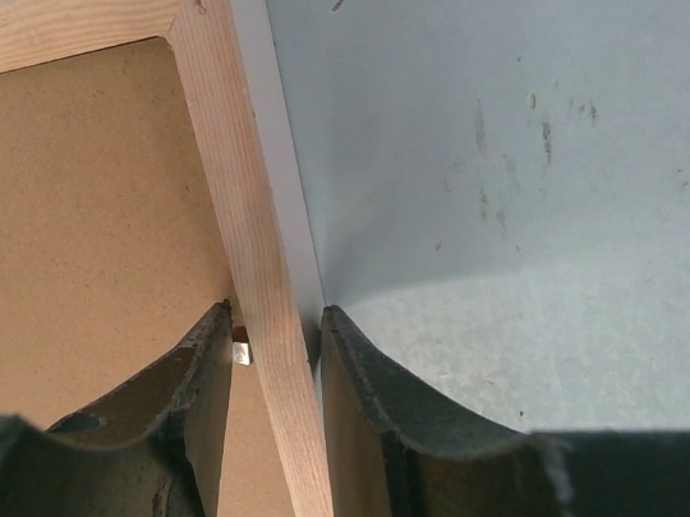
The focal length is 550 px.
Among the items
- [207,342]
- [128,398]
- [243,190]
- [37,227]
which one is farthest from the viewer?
[37,227]

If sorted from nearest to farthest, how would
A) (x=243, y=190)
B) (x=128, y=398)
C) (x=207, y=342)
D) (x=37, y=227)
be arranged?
(x=128, y=398)
(x=207, y=342)
(x=243, y=190)
(x=37, y=227)

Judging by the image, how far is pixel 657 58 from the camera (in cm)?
11.2

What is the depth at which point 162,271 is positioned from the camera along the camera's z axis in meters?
0.149

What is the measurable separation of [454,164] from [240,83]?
0.168 feet

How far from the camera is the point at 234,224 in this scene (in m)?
0.134

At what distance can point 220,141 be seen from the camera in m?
0.126

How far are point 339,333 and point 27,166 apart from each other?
99 millimetres

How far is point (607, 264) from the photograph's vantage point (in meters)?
0.133

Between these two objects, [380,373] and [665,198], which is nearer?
[380,373]

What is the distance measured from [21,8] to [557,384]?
161 millimetres

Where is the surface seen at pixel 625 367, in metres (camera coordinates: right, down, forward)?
(0.068, 0.027, 0.143)

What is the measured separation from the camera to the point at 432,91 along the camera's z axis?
122 millimetres

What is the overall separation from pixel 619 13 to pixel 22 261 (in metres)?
0.164

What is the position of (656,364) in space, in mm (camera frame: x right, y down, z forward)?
(74, 25, 141)

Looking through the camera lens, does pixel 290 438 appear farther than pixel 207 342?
Yes

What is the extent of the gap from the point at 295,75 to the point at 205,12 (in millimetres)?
24

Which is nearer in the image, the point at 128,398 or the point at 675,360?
the point at 128,398

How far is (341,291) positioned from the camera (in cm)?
14.9

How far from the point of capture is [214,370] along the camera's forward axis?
0.106m

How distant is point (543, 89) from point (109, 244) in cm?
11.6

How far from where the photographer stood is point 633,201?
0.411 ft

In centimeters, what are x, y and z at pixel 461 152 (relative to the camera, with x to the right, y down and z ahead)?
(2.6, -2.4, 12.7)
